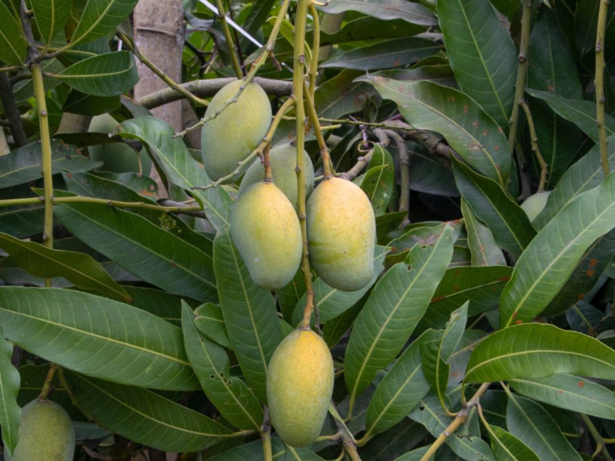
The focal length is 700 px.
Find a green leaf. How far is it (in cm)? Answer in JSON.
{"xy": [96, 335], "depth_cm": 71.6}
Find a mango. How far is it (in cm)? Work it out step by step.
Pixel: (300, 387)
Edge pixels: (295, 446), (304, 329)
Span in the image = sqrt((304 - 295)^2 + (446 - 329)^2) = 117 px
Actual span ≈ 10.3 cm
Distance from the camera = focal length * actual span / span in the image = 700 * 10.3 / 117 = 61.6 cm
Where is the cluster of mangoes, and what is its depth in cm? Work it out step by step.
Pixel: (285, 248)
Edge pixels: (255, 85), (319, 432)
Span in the image = sqrt((319 - 255)^2 + (432 - 85)^2) = 353 px
Actual span ≈ 30.7 cm
Distance from the camera = focal length * actual span / span in the image = 700 * 30.7 / 353 = 60.9 cm
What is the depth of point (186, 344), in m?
0.745
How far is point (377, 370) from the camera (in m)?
0.792
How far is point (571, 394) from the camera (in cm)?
78.0
